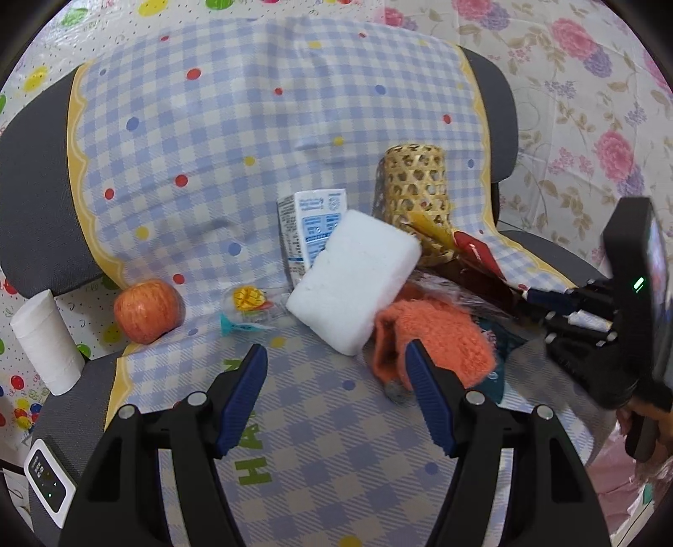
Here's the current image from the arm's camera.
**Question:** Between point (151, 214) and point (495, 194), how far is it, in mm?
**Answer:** 548 mm

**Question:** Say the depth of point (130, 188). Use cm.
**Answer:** 18.4 cm

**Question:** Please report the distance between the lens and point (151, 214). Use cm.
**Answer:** 20.7 cm

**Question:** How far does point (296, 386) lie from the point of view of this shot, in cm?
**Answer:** 18.1 cm

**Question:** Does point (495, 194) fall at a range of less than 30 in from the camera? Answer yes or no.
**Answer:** Yes

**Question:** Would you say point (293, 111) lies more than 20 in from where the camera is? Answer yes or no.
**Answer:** No

